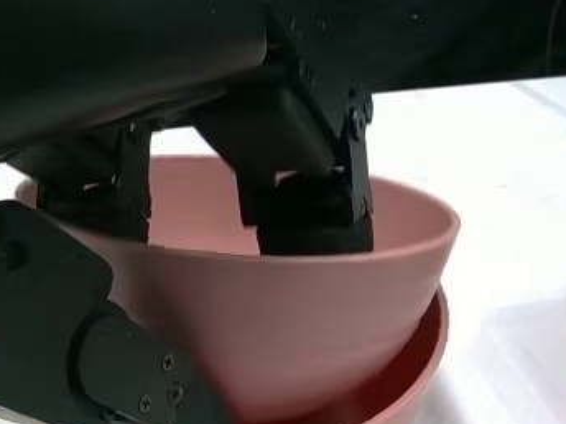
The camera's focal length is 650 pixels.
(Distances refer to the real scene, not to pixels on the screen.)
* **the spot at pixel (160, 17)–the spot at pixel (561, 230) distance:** 315 mm
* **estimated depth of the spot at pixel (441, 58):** 899 mm
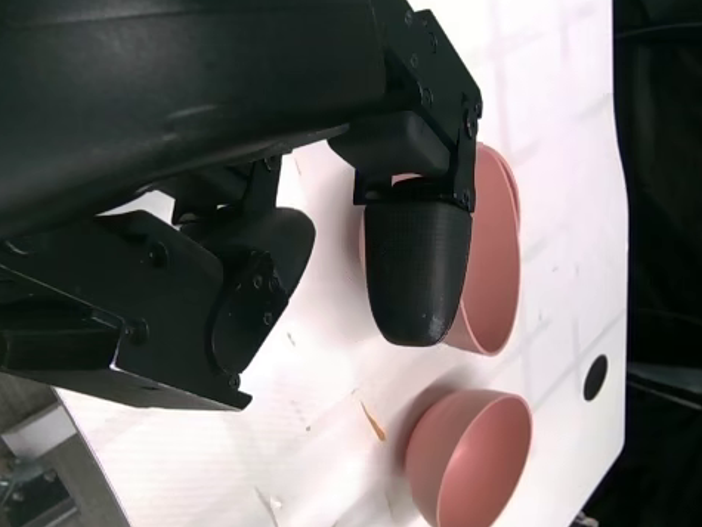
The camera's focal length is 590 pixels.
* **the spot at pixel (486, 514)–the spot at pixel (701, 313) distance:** 735 mm
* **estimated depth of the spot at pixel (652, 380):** 984 mm
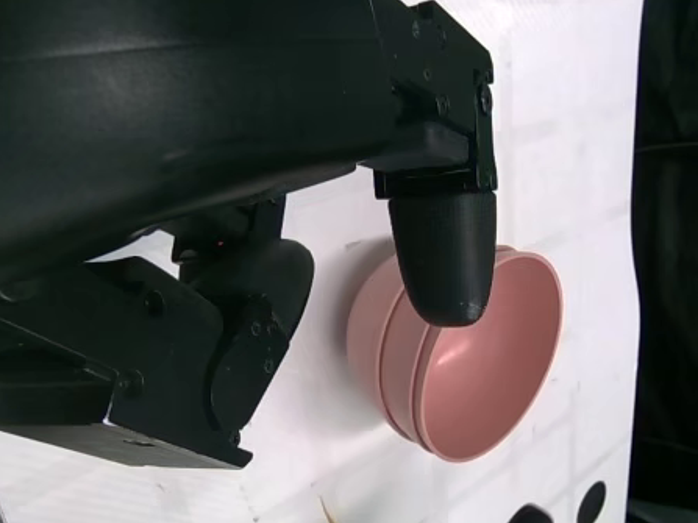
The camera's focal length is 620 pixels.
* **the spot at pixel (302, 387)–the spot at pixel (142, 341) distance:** 269 mm
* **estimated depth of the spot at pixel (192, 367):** 99 mm
